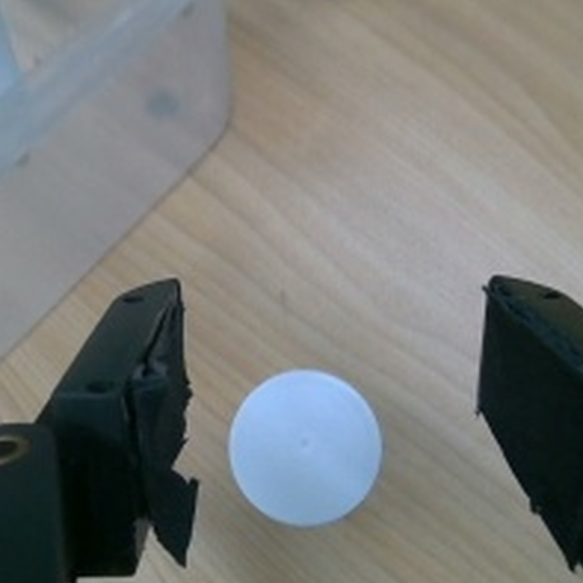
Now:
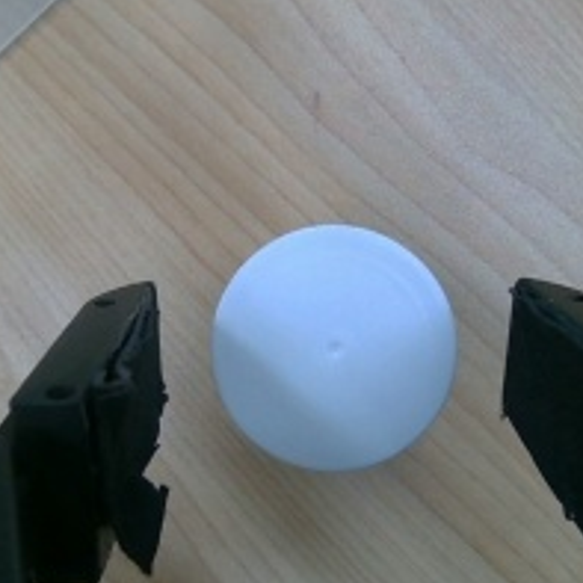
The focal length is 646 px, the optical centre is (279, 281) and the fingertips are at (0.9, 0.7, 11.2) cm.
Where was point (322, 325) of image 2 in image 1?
[296, 429]
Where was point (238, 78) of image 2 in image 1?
[229, 288]
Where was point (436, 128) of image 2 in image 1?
[365, 307]
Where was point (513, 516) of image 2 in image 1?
out of view
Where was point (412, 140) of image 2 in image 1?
[350, 316]
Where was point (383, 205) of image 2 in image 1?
[336, 362]
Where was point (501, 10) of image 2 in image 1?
[397, 227]
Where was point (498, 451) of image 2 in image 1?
[445, 533]
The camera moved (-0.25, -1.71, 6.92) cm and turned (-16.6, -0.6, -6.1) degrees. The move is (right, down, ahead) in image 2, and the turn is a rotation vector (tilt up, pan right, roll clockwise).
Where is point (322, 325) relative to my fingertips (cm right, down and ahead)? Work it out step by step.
Match in image 1: (296, 429)
Lens distortion: small
Corrected for the turn = (296, 429) rotated by (16.6, 0.6, 6.1) degrees = (297, 241)
Parallax in y = 241 - 325 = -84 px
Pixels from centre = 241 - 281 = -40 px
Depth = (focal length * move down - pixels from centre * move ahead) / parallax = (646 * (-1.71) - (-40) * 6.92) / (-84) = (-1104.66 - (-276.8)) / (-84) = -827.86 / (-84) = 9.9 cm
Right of the camera = (x - centre x) * depth / focal length = (322 - 279) * 9.9 / 646 = 0.7 cm
Down from the camera = (y - centre y) * depth / focal length = (325 - 281) * 9.9 / 646 = 0.7 cm
From the fingertips = (right, down, depth) - fingertips = (0.7, 0.7, 9.9) - (0.9, 0.7, 11.2) = (-0.2, 0.0, -1.3) cm
Would the fingertips close on that exact spot? yes
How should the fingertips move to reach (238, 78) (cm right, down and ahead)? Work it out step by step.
Match in image 1: (229, 288)
Lens distortion: small
Corrected for the turn = (229, 288) rotated by (16.6, 0.6, 6.1) degrees = (244, 91)
Parallax in y = 91 - 78 = 13 px
Pixels from centre = 91 - 281 = -190 px
Depth = (focal length * move down - pixels from centre * move ahead) / parallax = (646 * (-1.71) - (-190) * 6.92) / 13 = (-1104.66 - (-1314.8)) / 13 = 210.14 / 13 = 16.2 cm
Right of the camera = (x - centre x) * depth / focal length = (238 - 279) * 16.2 / 646 = -1.0 cm
Down from the camera = (y - centre y) * depth / focal length = (78 - 281) * 16.2 / 646 = -5.1 cm
From the fingertips = (right, down, depth) - fingertips = (-1.0, -5.1, 16.2) - (0.9, 0.7, 11.2) = (-1.9, -5.8, 5.0) cm
Would the fingertips close on that exact spot? no
